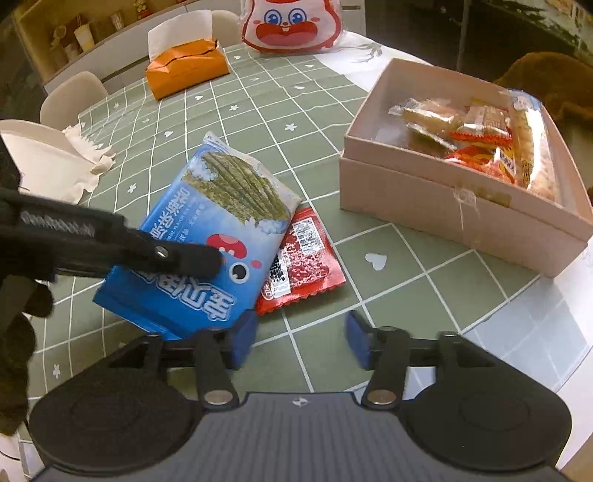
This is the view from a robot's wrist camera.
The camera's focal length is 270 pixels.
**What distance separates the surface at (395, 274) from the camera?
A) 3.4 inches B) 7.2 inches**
B

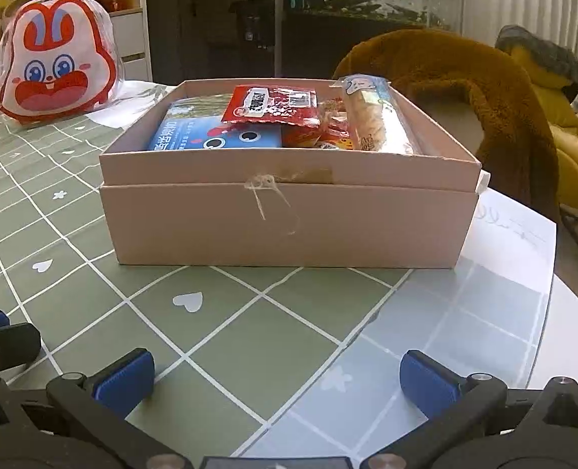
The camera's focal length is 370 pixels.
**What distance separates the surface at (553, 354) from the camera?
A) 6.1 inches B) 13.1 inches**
A

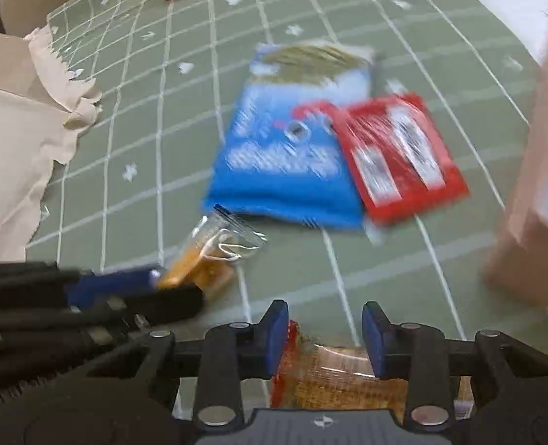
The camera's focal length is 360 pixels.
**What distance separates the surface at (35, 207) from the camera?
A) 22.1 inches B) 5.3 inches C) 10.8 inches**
C

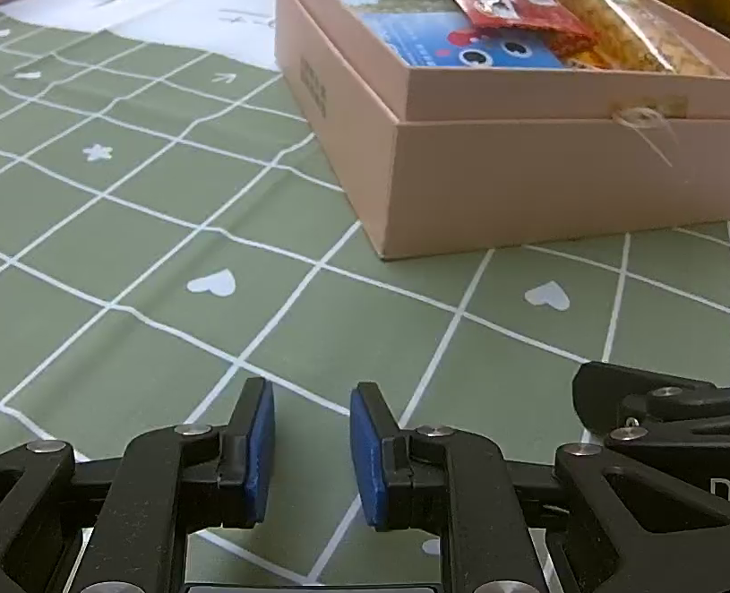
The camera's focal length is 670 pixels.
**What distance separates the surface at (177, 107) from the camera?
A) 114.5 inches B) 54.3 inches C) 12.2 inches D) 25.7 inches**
C

